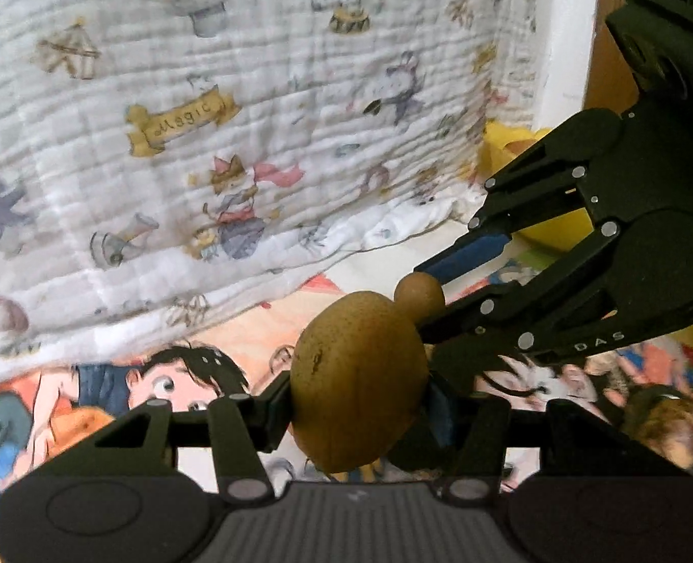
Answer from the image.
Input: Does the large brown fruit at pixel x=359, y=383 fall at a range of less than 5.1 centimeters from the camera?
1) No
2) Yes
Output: 1)
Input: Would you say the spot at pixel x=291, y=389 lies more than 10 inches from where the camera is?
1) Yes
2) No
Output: 2)
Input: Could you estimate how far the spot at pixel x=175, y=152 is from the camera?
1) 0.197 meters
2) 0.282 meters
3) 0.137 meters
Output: 1)
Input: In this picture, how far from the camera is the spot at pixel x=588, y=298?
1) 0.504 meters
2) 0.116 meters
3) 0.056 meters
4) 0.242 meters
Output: 2)
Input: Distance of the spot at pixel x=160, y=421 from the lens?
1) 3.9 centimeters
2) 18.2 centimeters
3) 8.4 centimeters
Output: 3)
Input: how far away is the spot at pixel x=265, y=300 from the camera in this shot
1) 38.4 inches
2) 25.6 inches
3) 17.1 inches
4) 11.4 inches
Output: 4)
